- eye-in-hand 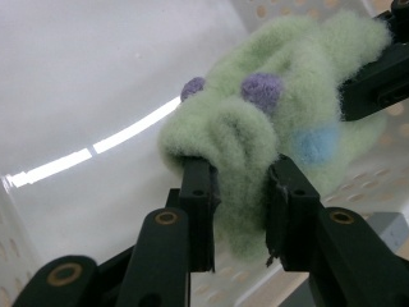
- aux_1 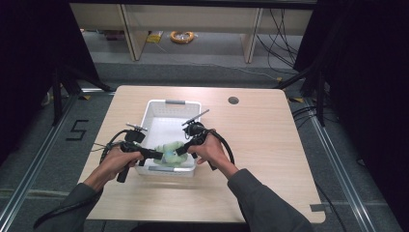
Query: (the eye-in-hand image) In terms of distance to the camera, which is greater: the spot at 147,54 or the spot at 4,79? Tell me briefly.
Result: The farther one is the spot at 147,54.
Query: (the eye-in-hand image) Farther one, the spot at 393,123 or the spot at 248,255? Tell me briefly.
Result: The farther one is the spot at 393,123.
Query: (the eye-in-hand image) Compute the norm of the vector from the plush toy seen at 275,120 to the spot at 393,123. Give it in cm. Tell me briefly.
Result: That's roughly 11.2 cm.
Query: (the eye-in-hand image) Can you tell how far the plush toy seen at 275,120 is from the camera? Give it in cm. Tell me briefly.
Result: The plush toy seen at 275,120 sits about 9.4 cm away.
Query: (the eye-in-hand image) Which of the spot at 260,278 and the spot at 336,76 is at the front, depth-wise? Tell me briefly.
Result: Pretty sure it's the spot at 336,76.
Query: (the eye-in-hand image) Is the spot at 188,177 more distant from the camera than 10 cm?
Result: no
